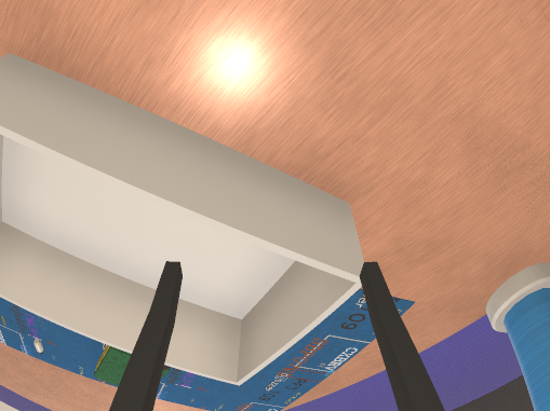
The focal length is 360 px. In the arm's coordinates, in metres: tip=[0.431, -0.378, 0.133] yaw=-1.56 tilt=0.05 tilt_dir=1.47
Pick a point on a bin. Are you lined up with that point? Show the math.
Bin: at (125, 241)
Going straight down, the gripper lands at: (272, 161)
Error right in the image ~ -0.106 m
Error up in the image ~ -0.070 m
Image right, in the arm's axes = (cos(yaw), sin(yaw)) = (cos(-1.56), sin(-1.56)) = (0.011, -1.000)
Image up, in the arm's axes = (-sin(yaw), cos(yaw)) = (1.000, 0.011)
Move = error right * image right + error up * image up = -0.106 * (0.011, -1.000) + (-0.070) * (1.000, 0.011) = (-0.071, 0.105) m
New position = tip + move = (0.431, -0.378) + (-0.071, 0.105) = (0.360, -0.273) m
Length of the move = sqrt((-0.071)**2 + 0.105**2) = 0.127 m
Lined up (within 0.02 m)? 0.127 >= 0.02, so no
